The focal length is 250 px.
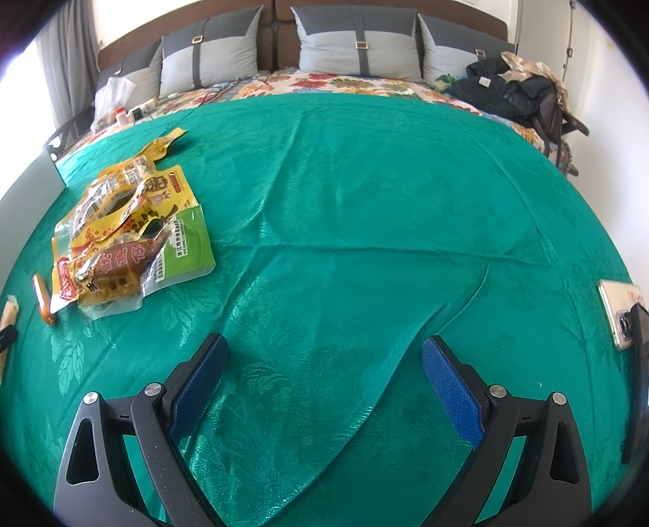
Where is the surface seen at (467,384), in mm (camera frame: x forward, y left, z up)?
(71, -52, -41)

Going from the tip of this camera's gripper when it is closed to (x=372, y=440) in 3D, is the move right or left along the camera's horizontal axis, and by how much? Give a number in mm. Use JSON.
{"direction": "right", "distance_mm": 21}

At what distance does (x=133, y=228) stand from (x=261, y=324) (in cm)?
13.9

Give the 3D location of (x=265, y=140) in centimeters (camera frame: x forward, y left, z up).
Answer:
(24.8, 6.2, 14.3)

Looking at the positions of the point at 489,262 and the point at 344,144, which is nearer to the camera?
the point at 489,262

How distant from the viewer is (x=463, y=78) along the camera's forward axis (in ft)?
2.315

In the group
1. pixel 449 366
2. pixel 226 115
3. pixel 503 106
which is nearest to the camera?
pixel 449 366

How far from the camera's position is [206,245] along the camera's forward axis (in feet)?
0.465

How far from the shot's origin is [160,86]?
2.820 feet

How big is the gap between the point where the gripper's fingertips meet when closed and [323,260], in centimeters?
4.4

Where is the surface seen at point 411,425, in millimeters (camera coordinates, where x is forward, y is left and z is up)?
(90, -40, -69)

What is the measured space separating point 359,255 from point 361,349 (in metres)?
0.057

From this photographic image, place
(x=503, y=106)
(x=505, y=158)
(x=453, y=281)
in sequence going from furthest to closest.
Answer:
(x=503, y=106)
(x=505, y=158)
(x=453, y=281)

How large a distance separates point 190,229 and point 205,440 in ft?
0.406

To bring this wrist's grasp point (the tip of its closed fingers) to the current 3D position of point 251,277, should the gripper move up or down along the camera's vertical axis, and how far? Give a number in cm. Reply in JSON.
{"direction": "up", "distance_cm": 3.2}

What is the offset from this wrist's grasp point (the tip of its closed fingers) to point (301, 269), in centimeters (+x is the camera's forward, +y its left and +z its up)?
(1.2, 1.2, 3.6)

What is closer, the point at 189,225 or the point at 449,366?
the point at 449,366

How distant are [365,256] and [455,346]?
7.3cm

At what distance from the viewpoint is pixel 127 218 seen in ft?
0.499

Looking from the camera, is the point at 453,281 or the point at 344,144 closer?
the point at 453,281

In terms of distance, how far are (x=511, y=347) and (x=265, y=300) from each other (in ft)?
0.467

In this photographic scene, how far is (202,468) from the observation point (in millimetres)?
76

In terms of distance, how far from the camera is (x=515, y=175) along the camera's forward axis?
219 millimetres

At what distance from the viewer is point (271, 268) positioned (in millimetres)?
142

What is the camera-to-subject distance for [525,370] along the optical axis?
0.097 metres

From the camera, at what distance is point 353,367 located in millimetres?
108

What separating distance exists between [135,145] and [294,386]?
1.488 ft
